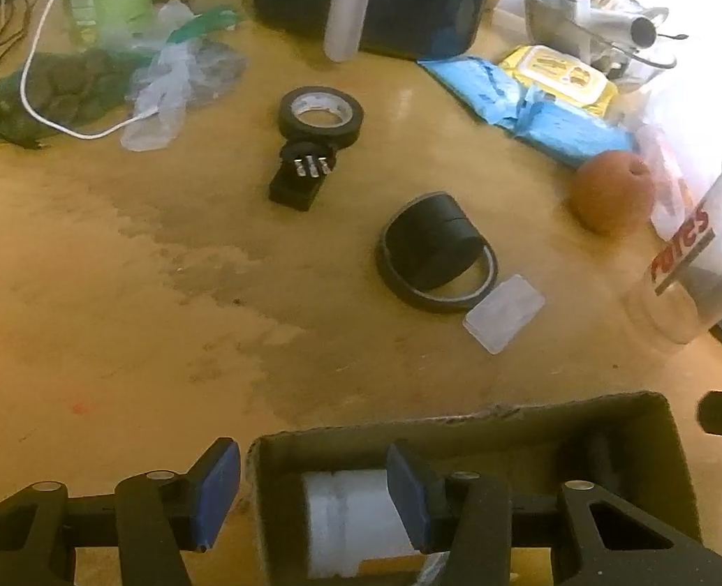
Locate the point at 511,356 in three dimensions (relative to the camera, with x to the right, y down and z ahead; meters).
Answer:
(0.104, 0.043, 0.346)

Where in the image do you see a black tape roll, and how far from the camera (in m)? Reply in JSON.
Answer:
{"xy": [319, 114], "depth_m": 0.437}

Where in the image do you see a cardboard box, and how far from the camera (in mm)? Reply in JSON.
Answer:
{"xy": [459, 421], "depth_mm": 235}

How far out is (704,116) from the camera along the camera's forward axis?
0.38 metres

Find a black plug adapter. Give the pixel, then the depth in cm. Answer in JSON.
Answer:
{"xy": [301, 174], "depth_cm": 35.5}

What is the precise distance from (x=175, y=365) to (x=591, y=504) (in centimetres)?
26.2

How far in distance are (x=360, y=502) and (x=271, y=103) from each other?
1.184 feet

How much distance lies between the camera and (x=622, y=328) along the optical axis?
382 mm

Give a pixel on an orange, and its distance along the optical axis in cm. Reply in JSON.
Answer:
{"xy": [612, 192], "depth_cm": 39.9}

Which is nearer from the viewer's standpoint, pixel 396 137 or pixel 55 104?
pixel 55 104

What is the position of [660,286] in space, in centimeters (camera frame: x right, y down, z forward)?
(23.2, -0.9, 35.4)

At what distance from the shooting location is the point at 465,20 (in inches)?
19.83

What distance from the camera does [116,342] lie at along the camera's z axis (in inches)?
11.66

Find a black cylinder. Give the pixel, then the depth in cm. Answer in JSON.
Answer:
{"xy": [433, 248], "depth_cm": 31.9}

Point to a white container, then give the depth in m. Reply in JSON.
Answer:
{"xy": [355, 522], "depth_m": 0.213}

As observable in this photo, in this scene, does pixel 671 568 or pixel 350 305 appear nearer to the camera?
pixel 671 568

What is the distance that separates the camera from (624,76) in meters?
0.53

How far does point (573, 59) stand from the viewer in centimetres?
52.2

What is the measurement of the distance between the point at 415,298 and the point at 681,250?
20.6cm

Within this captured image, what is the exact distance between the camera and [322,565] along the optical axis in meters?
0.21

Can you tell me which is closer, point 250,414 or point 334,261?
point 250,414

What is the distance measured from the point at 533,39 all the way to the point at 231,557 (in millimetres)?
632

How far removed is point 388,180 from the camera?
0.42 m
